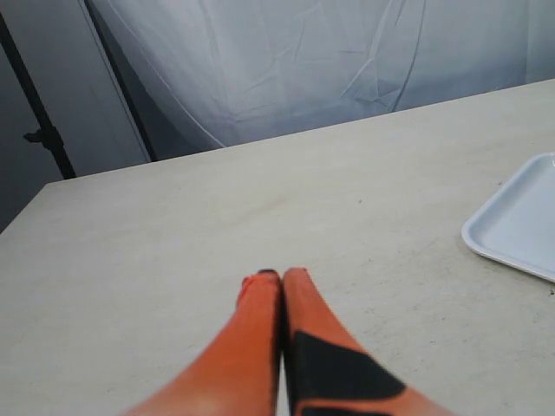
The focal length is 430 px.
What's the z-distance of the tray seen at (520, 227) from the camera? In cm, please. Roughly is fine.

41 centimetres

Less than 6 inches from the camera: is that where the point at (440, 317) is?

no

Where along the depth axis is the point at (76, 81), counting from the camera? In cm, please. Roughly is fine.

86 centimetres

